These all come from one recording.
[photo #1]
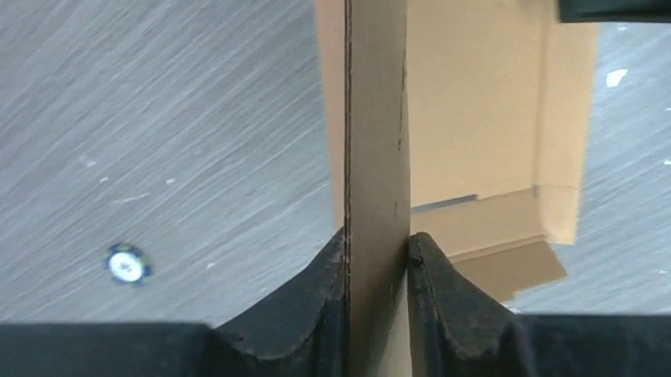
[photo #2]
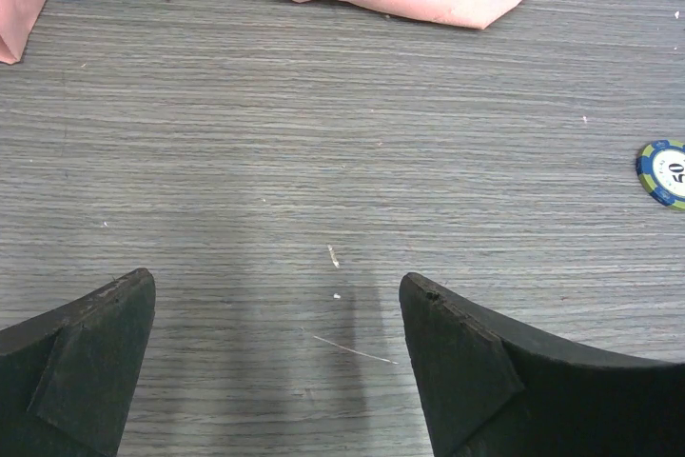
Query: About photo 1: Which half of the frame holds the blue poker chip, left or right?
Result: Left
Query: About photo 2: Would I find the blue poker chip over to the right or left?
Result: Right
